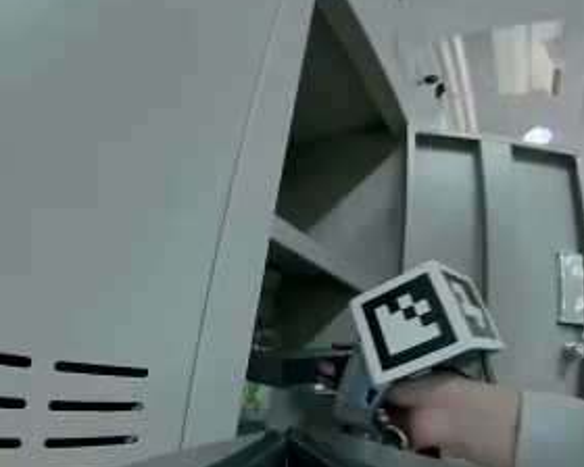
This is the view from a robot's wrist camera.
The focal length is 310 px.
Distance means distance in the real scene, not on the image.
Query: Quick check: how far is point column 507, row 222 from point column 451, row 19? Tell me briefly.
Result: About 161.6cm.
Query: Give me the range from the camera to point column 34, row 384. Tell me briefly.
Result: It's 6.0cm away.
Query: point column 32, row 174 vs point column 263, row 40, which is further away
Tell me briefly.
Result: Point column 263, row 40 lies farther out.
